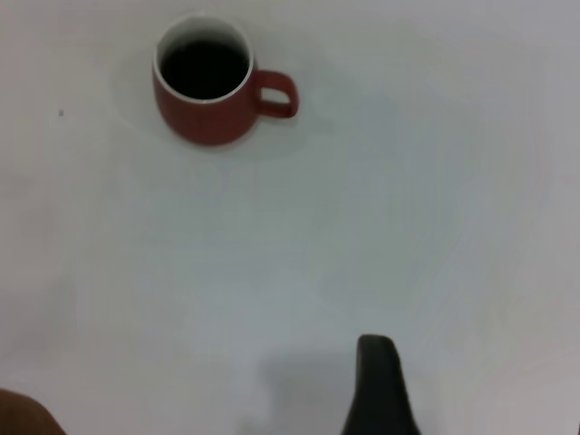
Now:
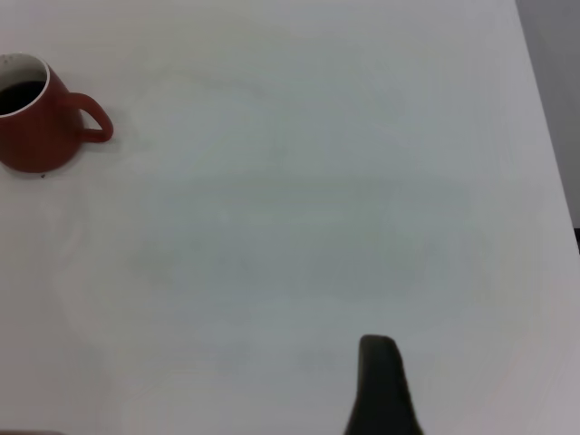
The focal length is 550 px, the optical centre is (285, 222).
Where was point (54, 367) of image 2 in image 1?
[42, 337]
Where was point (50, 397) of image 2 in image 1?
[33, 366]
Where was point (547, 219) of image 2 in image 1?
[572, 304]
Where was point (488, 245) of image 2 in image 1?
[503, 316]
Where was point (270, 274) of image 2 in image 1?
[275, 292]
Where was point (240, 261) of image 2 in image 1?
[248, 270]
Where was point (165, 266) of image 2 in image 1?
[171, 256]
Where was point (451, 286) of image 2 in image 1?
[452, 352]
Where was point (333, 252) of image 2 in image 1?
[344, 284]
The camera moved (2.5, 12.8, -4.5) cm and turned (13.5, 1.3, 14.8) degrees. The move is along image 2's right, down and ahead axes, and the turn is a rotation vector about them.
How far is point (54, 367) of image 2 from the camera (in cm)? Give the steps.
Same point in image 1: (42, 337)
Lens distortion: small
Corrected for the turn = (42, 337) rotated by (-13.5, -1.3, -14.8) degrees = (62, 552)
Disparity in y = 552 - 367 = 185 px
Pixels from centre = 552 - 222 = 330 px
Depth = (focal length × move down - pixels from centre × move ahead) / disparity = (550 × 12.8 - 330 × (-4.5)) / 185 = (7040 - (-1485)) / 185 = 8525 / 185 = 46.1 cm
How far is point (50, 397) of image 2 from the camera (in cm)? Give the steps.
Same point in image 1: (33, 366)
Lens distortion: small
Corrected for the turn = (33, 366) rotated by (-13.5, -1.3, -14.8) degrees = (57, 590)
Disparity in y = 590 - 397 = 193 px
Pixels from centre = 590 - 222 = 368 px
Depth = (focal length × move down - pixels from centre × move ahead) / disparity = (550 × 12.8 - 368 × (-4.5)) / 193 = (7040 - (-1656)) / 193 = 8696 / 193 = 45.1 cm
